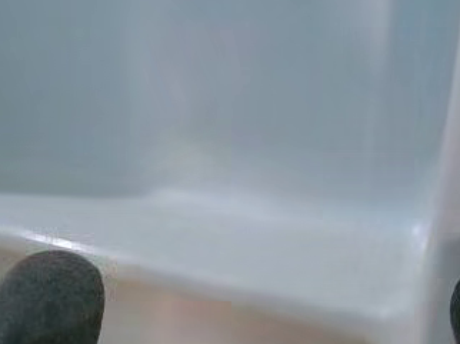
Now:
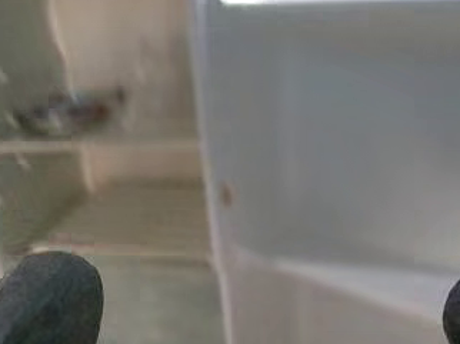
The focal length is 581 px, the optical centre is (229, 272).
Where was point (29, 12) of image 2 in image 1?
out of view
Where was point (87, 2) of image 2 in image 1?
out of view
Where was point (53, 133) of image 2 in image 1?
out of view
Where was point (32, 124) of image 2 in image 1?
out of view
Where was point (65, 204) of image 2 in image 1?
out of view
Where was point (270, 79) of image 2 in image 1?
out of view
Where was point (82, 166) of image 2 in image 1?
out of view
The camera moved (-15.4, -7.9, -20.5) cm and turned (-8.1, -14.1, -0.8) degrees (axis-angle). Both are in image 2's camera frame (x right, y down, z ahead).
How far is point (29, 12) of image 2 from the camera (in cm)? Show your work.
In image 1: out of view, so can't triangulate
Depth: about 87.3 cm
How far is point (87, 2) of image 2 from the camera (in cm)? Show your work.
In image 1: out of view, so can't triangulate
Depth: about 89.1 cm
